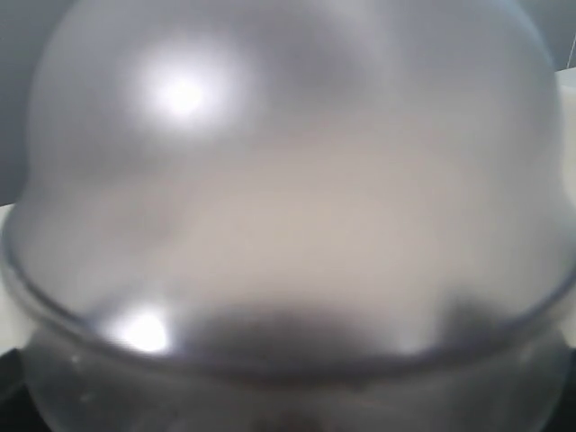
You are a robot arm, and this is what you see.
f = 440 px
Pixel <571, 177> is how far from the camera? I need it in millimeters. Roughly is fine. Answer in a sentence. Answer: I'd estimate 494 mm.
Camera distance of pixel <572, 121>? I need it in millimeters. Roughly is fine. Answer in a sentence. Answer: It's 648 mm away.
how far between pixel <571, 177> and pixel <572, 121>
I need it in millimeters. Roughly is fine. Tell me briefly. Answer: Around 202 mm, point to point.
